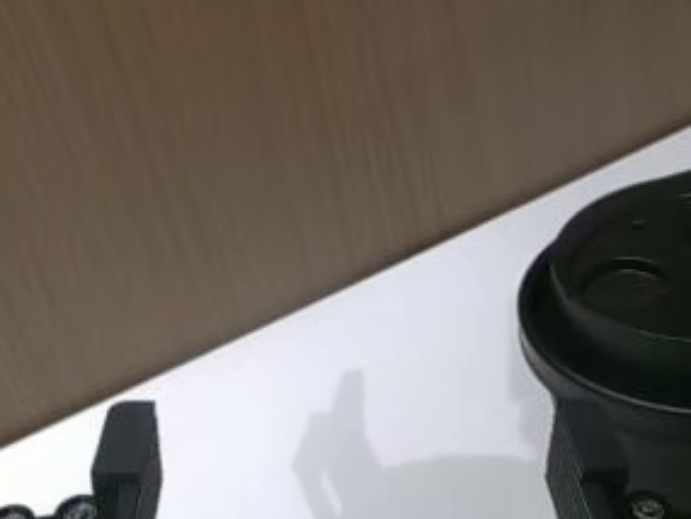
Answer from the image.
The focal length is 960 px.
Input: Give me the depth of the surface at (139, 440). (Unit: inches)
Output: 6.8 in
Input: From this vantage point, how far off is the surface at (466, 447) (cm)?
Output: 33.8 cm
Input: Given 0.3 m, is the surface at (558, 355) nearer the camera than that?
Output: yep
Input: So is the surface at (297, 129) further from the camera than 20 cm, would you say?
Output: yep
